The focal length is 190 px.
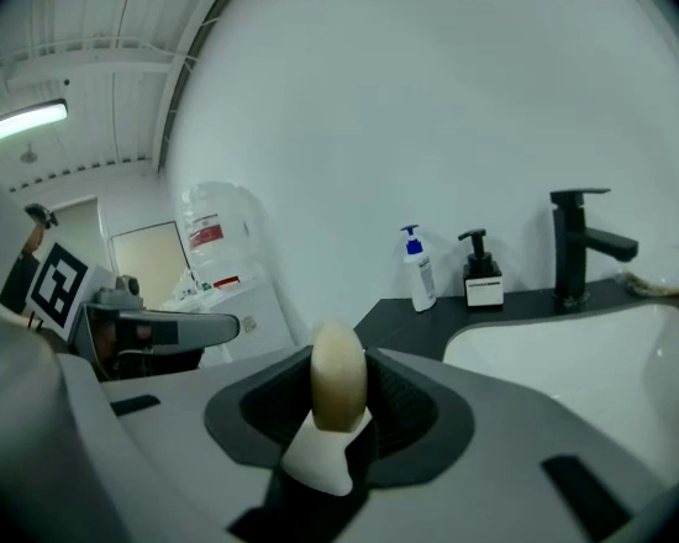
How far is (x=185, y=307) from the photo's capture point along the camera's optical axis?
96.4 centimetres

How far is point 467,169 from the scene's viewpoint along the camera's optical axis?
0.899 ft

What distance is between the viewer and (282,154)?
521 mm

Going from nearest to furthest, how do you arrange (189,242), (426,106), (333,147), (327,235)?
(426,106)
(333,147)
(327,235)
(189,242)

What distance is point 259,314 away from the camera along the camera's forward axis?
0.706 m

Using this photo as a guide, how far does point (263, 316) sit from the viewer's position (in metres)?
0.718

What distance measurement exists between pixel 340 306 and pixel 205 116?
1.376m

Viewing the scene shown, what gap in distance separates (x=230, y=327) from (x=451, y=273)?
1.285 ft

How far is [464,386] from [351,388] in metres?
0.050

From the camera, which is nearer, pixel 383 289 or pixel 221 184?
pixel 383 289

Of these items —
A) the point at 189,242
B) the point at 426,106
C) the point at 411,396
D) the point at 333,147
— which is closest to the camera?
the point at 411,396

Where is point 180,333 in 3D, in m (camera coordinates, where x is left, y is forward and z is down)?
(0.124, 0.117, 0.051)

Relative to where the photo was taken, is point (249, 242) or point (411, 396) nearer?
point (411, 396)

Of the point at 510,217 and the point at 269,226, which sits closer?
the point at 510,217

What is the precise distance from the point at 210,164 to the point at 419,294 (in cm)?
125.5

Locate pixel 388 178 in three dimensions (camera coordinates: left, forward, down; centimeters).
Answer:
(-10.6, 36.8, -20.1)

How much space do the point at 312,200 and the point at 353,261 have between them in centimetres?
21.1

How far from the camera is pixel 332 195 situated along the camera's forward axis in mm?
466

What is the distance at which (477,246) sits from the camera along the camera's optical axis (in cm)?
27.7

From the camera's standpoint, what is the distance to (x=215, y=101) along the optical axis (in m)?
0.685

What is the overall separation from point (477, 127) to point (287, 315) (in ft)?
2.814

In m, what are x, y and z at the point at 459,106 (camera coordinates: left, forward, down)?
(-0.224, 0.233, -0.300)

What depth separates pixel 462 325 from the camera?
0.270 m
